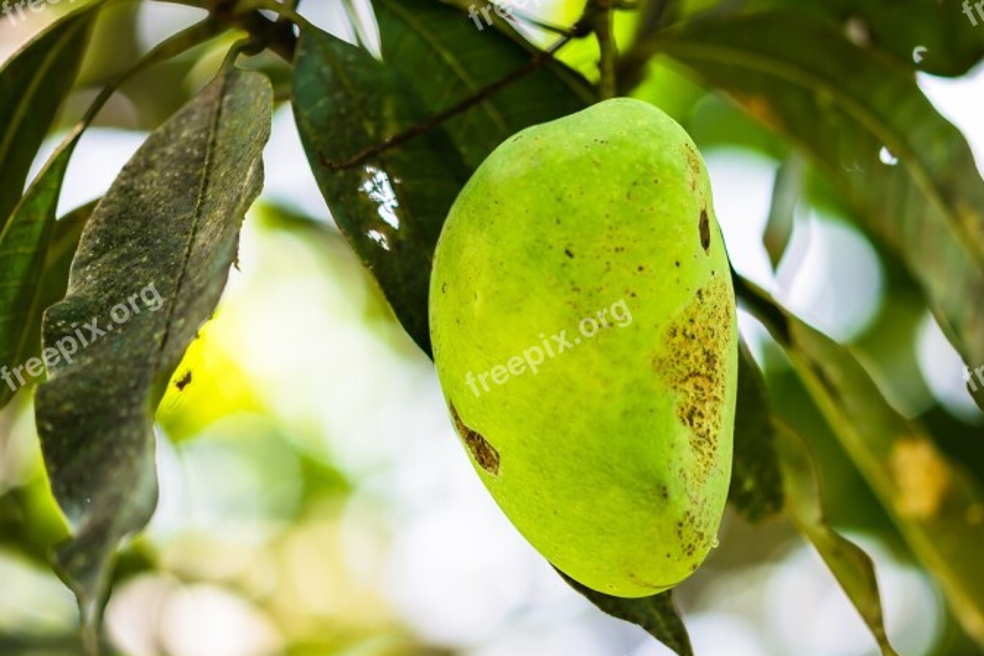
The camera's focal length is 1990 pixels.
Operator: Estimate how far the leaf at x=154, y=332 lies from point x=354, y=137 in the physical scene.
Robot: distance from point x=354, y=137 to the leaf at x=154, y=332 is roughly 4.5 in
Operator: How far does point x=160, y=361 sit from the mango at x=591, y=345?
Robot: The distance from the mango at x=591, y=345 to point x=160, y=361 is 3.8 in.
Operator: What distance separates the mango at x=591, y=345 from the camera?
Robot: The mango at x=591, y=345 has a depth from the camera of 17.7 in.
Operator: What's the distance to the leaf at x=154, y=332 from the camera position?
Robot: The range from the camera to the leaf at x=154, y=332 is 17.5 in.
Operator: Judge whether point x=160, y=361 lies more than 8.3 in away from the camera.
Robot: yes
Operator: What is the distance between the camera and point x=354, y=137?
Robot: The depth at point x=354, y=137 is 21.2 in.
